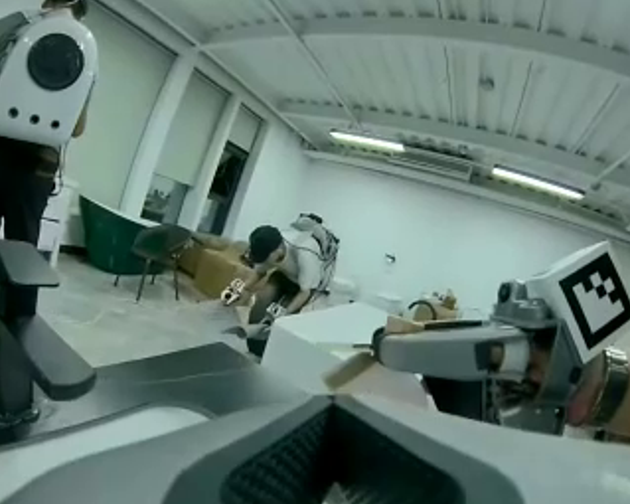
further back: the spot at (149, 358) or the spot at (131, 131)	The spot at (131, 131).
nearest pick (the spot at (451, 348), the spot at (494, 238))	The spot at (451, 348).
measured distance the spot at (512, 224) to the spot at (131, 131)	17.1 ft.
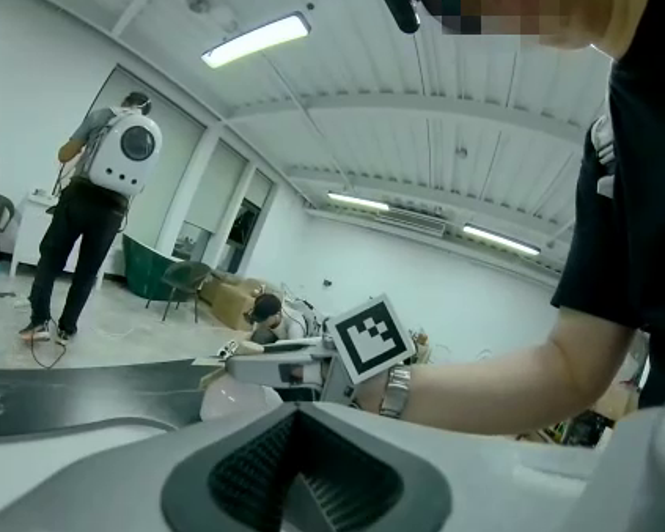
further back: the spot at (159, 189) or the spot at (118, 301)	The spot at (159, 189).
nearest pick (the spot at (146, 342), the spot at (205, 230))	The spot at (146, 342).
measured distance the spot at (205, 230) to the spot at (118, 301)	6.9 ft.
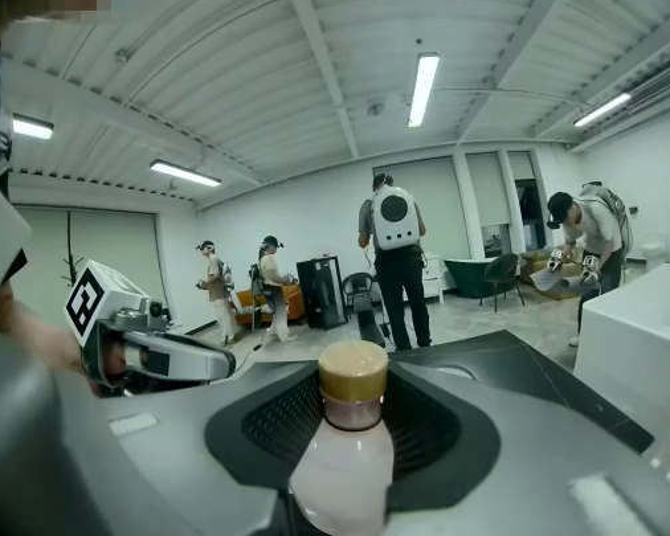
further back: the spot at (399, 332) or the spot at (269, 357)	The spot at (269, 357).
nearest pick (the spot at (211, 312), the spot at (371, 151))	The spot at (371, 151).
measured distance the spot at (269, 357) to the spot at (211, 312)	9.4 ft.
